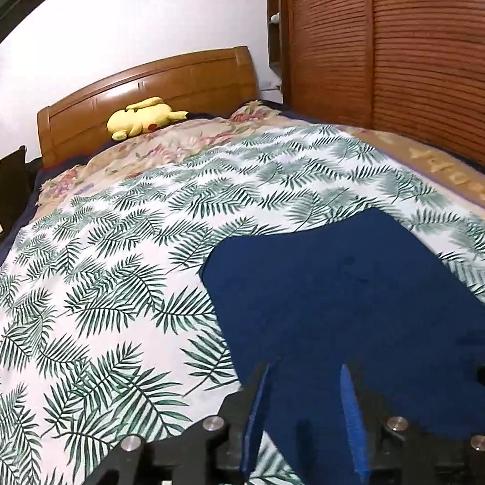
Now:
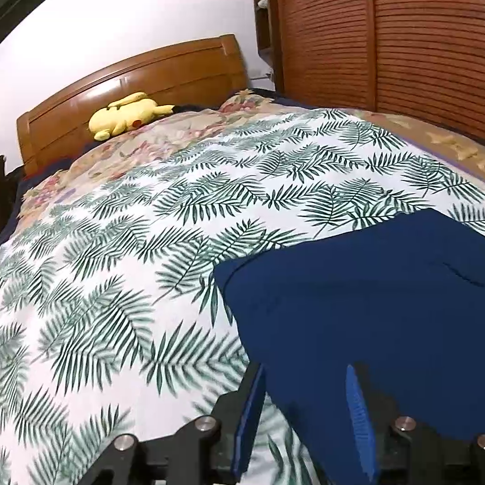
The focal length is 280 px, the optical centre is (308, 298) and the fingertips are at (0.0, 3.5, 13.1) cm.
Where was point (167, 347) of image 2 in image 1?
[174, 303]
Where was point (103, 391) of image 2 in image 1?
[120, 332]
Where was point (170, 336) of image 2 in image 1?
[177, 296]
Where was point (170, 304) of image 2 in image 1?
[179, 274]
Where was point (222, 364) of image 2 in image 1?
[213, 314]
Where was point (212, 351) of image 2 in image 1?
[207, 306]
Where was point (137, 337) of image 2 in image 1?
[151, 296]
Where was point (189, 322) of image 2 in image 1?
[193, 287]
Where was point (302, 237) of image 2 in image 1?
[284, 231]
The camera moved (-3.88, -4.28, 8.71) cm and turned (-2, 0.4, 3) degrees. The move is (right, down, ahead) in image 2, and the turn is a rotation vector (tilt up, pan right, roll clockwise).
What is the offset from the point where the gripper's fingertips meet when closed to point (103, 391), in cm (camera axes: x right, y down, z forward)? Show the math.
Match in image 1: (120, 332)
Lens distortion: too large to triangulate
Depth by eye ≈ 20.2 cm
Right of the camera ≈ -19.4 cm
Down from the camera ≈ 8.8 cm
From the fingertips = (right, down, depth) − fingertips = (-19.4, 8.8, 20.2) − (0.0, 3.5, 13.1) = (-19.4, 5.3, 7.1) cm
Between the fingers? no
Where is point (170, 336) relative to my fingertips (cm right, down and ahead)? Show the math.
Match in image 1: (177, 296)
Lens distortion: too large to triangulate
Depth by eye ≈ 24.7 cm
Right of the camera ≈ -13.4 cm
Down from the camera ≈ 3.7 cm
From the fingertips = (right, down, depth) − fingertips = (-13.4, 3.7, 24.7) − (0.0, 3.5, 13.1) = (-13.4, 0.2, 11.6) cm
Between the fingers? no
